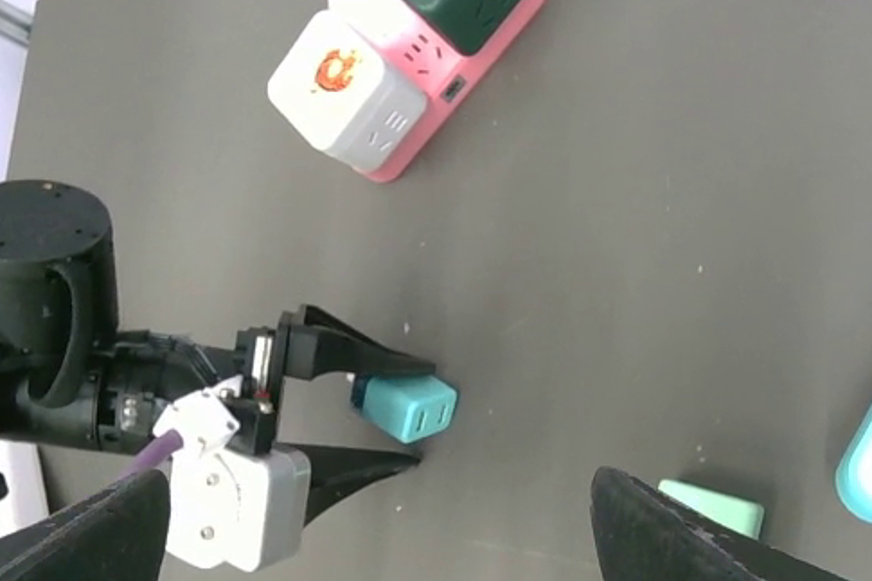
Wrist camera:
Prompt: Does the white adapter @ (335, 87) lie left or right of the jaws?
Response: left

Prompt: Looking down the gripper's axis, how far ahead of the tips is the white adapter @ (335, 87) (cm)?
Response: 27.0

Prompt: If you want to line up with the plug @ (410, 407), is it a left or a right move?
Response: right

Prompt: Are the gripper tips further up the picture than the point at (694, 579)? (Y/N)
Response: Y

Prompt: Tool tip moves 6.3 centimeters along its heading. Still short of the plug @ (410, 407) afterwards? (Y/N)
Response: Y

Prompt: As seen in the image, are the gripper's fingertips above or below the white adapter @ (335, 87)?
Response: below

